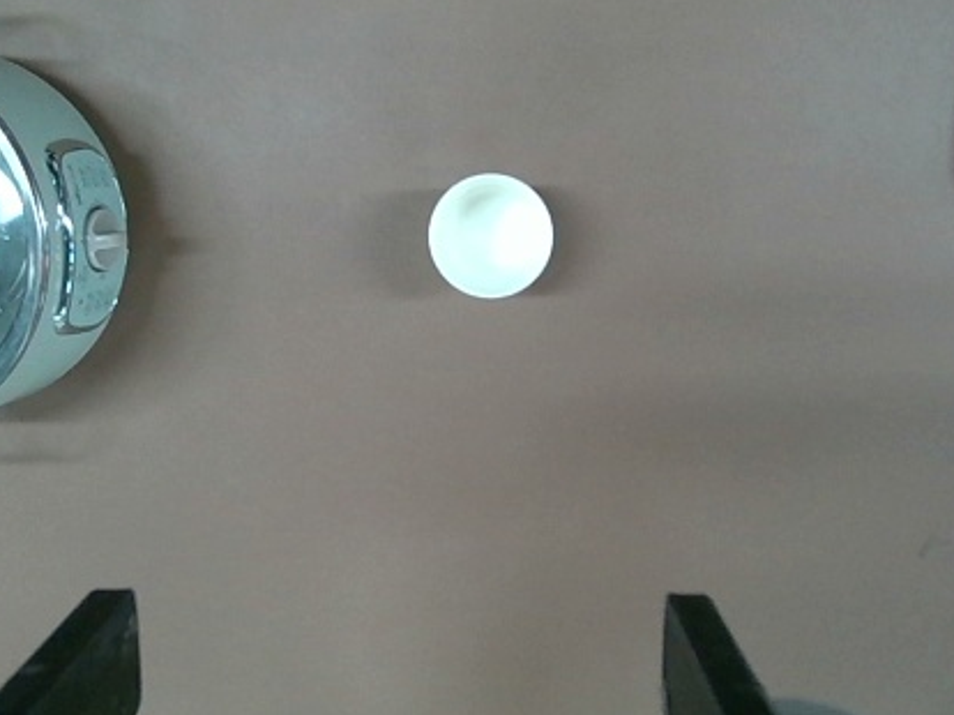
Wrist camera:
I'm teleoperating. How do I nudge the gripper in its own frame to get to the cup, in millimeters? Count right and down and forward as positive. (29, -77, 411)
